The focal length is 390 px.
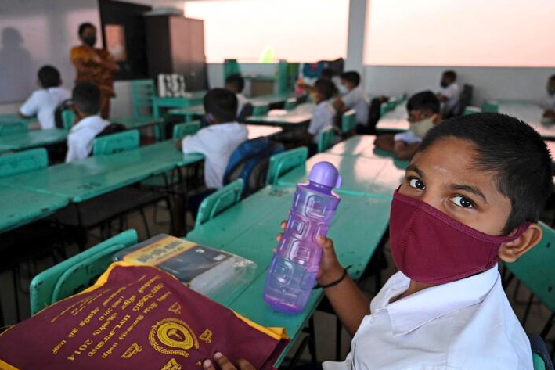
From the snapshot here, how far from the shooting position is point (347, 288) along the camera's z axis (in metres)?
1.01

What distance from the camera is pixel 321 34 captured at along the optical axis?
8.02m

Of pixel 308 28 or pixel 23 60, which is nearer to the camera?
pixel 23 60

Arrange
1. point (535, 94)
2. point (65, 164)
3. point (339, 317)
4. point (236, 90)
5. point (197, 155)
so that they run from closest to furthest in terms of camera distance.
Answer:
point (339, 317) → point (65, 164) → point (197, 155) → point (236, 90) → point (535, 94)

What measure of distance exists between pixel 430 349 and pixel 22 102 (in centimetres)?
576

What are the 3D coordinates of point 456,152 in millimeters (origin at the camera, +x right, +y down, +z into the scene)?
(310, -57, 689)

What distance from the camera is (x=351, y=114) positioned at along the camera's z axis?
163 inches

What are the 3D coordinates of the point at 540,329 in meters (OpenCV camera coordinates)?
(1.37, 0.76, 2.08)

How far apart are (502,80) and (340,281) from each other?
24.2 feet

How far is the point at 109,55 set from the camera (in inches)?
209

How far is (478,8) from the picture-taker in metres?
6.89

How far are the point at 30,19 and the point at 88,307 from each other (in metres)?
5.57

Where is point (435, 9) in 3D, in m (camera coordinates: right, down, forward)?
(2.83, -3.14, 7.15)

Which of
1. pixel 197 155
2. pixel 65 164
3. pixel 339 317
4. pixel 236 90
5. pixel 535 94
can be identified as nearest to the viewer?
pixel 339 317

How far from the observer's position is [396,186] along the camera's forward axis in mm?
1955

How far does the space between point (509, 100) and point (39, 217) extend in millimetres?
7548

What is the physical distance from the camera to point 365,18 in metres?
7.28

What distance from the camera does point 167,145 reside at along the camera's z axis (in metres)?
2.92

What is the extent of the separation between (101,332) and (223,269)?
0.44m

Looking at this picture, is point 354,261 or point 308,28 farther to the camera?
point 308,28

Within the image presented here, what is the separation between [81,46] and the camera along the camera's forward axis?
4.93m

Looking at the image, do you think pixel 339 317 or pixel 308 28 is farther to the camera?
pixel 308 28

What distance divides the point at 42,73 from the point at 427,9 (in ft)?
20.9
